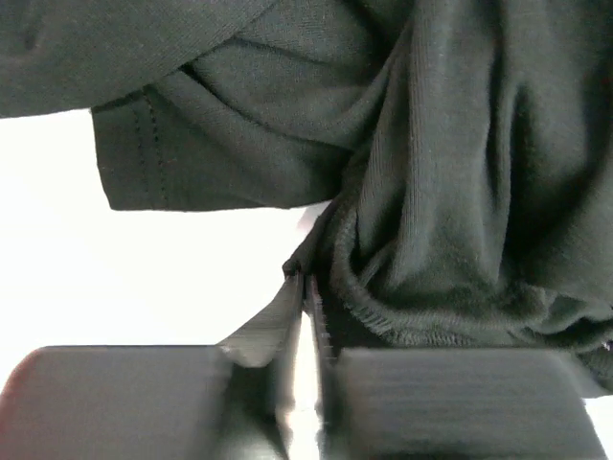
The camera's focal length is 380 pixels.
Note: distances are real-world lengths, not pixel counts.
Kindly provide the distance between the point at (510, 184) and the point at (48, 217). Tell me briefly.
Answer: Approximately 15.5 cm.
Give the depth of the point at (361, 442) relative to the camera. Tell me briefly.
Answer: 3.0 cm or so.
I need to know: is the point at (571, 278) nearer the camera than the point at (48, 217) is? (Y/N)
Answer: Y
